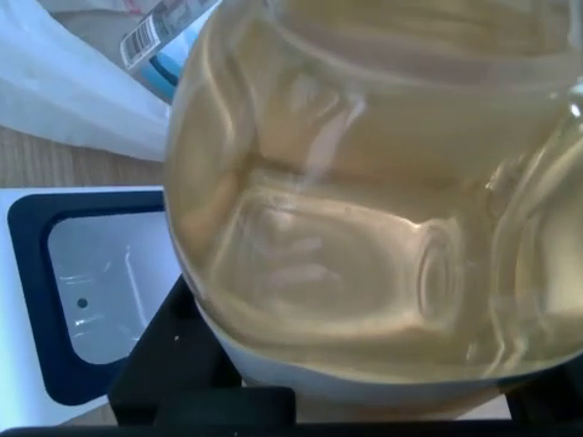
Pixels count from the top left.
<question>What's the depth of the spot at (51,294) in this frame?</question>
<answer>159 mm.</answer>
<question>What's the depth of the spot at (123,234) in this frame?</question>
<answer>193 mm.</answer>
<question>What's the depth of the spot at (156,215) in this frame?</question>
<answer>207 mm.</answer>
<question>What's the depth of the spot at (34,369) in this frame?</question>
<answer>144 mm.</answer>
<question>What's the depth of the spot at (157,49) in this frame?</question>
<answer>246 mm.</answer>
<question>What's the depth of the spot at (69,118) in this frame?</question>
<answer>208 mm.</answer>
